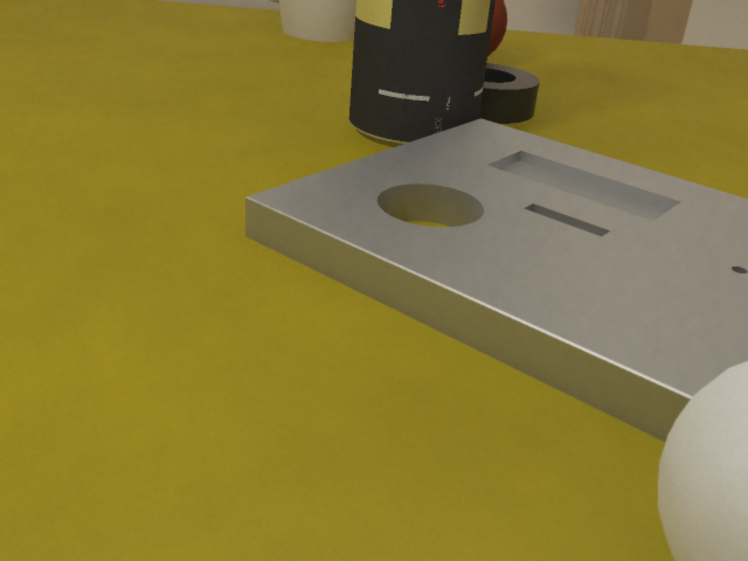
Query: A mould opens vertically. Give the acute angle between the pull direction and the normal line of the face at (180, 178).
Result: 0 deg
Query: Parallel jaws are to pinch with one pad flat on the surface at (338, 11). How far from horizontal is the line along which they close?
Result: 7 deg
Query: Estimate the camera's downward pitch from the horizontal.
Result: 29 deg
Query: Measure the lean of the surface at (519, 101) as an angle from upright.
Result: 0 deg
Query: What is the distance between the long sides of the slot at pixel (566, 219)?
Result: 0.7cm
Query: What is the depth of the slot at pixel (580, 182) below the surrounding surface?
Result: 0.5cm
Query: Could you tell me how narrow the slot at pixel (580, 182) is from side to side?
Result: 2.8cm
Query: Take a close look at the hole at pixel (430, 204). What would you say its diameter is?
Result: 3.9cm
